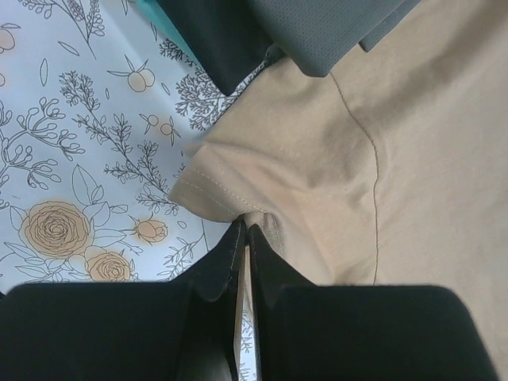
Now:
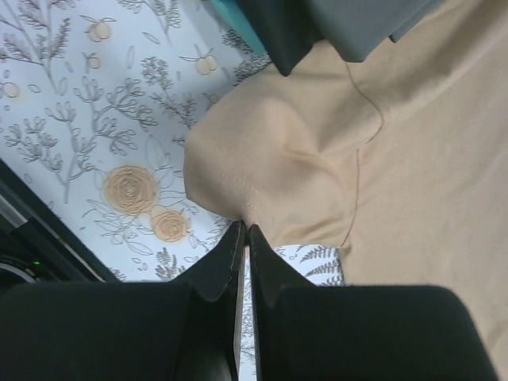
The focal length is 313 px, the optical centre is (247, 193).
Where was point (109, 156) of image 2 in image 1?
[26, 191]
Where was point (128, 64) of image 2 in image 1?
[42, 81]
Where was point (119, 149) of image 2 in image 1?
[39, 182]
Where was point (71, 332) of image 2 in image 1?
on the gripper
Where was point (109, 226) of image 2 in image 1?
[33, 272]
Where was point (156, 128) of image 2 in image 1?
[83, 156]
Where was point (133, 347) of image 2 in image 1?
on the gripper
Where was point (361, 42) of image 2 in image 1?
[322, 52]
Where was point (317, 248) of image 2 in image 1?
hidden
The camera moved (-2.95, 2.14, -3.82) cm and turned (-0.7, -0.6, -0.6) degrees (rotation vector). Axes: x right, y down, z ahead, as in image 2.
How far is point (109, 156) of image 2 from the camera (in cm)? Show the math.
Match in image 1: (26, 191)
Lens distortion: small
Without the rotation = (26, 191) rotated by (0.7, 0.6, 0.6) degrees = (31, 185)
Parallax in x = 31 - 109 = -78 px
Pixels from centre = 31 - 247 = -216 px
Depth = (focal length * move right - pixels from centre * move ahead) / parallax = (313 * (-2.95) - (-216) * (-3.82)) / (-78) = (-923.35 - 825.12) / (-78) = -1748.47 / (-78) = 22.4 cm
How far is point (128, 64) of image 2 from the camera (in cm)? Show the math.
Match in image 1: (42, 81)
Lens distortion: small
Without the rotation = (42, 81) rotated by (0.7, 0.6, 0.6) degrees = (47, 75)
Parallax in x = 47 - 128 = -81 px
Pixels from centre = 47 - 247 = -200 px
Depth = (focal length * move right - pixels from centre * move ahead) / parallax = (313 * (-2.95) - (-200) * (-3.82)) / (-81) = (-923.35 - 764) / (-81) = -1687.35 / (-81) = 20.8 cm
